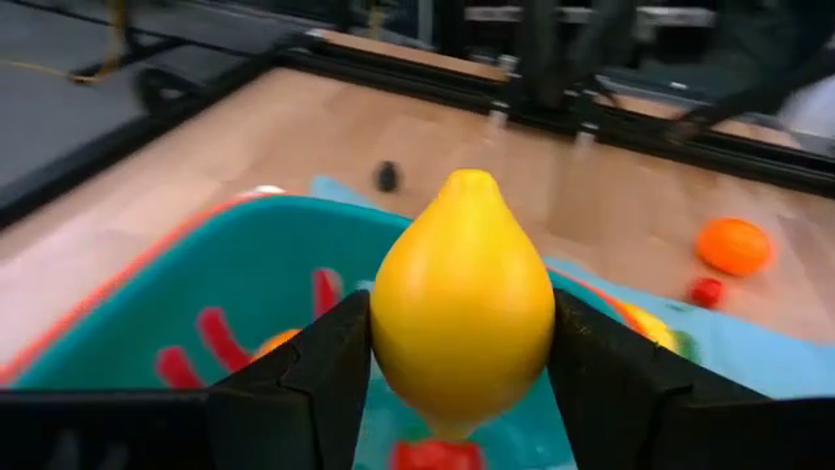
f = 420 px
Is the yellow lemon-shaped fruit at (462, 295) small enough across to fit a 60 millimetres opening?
yes
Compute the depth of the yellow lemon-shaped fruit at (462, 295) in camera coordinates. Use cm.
8.6 centimetres
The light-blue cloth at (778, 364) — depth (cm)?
28.9 centimetres
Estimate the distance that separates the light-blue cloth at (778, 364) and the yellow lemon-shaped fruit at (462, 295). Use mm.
323 millimetres
